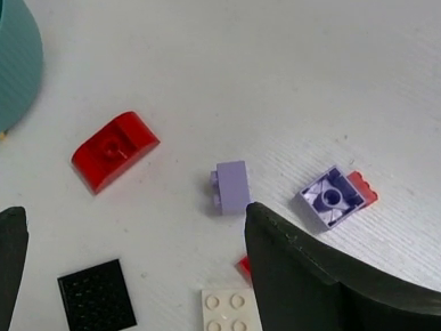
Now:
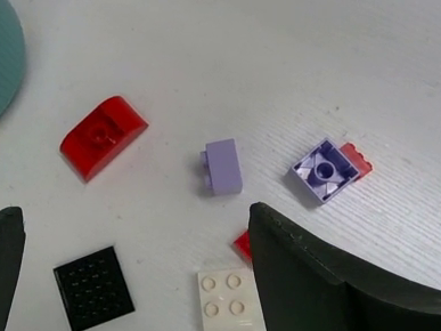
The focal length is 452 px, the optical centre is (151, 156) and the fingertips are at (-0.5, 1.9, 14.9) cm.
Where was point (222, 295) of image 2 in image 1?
[225, 314]
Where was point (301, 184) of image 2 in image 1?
[307, 209]
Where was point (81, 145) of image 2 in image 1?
[93, 157]
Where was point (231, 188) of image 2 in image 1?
[239, 209]
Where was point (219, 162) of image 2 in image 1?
[228, 183]
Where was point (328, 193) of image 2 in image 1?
[334, 219]
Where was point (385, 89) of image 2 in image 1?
[393, 121]
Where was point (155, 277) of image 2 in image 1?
[159, 293]
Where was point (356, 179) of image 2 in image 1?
[361, 208]
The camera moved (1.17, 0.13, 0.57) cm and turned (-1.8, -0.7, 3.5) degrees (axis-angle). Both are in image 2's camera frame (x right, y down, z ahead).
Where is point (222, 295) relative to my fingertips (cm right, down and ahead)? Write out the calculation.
In image 1: (225, 314)
Lens distortion: small
Without the rotation = (225, 314) rotated by (1.8, 0.7, -3.5) degrees = (239, 294)
Parallax in x = 239 − 222 = 17 px
Pixels from centre = 239 − 151 = 88 px
Depth = (focal length × move right − pixels from centre × move ahead) ÷ parallax = (452 × 1.17 − 88 × 0.57) ÷ 17 = (528.84 − 50.16) ÷ 17 = 478.68 ÷ 17 = 28.2 cm
Right of the camera = (x − centre x) × depth ÷ focal length = (222 − 151) × 28.2 ÷ 452 = 4.4 cm
Down from the camera = (y − centre y) × depth ÷ focal length = (295 − 156) × 28.2 ÷ 452 = 8.7 cm
From the fingertips = (right, down, depth) − fingertips = (4.4, 8.7, 28.2) − (-0.5, 1.9, 14.9) = (4.9, 6.8, 13.3) cm
Between the fingers? no
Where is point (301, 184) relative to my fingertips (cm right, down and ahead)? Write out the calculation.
In image 1: (307, 209)
Lens distortion: small
Without the rotation = (307, 209) rotated by (1.8, 0.7, -3.5) degrees = (315, 185)
Parallax in x = 315 − 301 = 14 px
Pixels from centre = 315 − 151 = 164 px
Depth = (focal length × move right − pixels from centre × move ahead) ÷ parallax = (452 × 1.17 − 164 × 0.57) ÷ 14 = (528.84 − 93.48) ÷ 14 = 435.36 ÷ 14 = 31.1 cm
Right of the camera = (x − centre x) × depth ÷ focal length = (301 − 151) × 31.1 ÷ 452 = 10.3 cm
Down from the camera = (y − centre y) × depth ÷ focal length = (184 − 156) × 31.1 ÷ 452 = 1.9 cm
From the fingertips = (right, down, depth) − fingertips = (10.3, 1.9, 31.1) − (-0.5, 1.9, 14.9) = (10.8, 0.0, 16.2) cm
Between the fingers? no
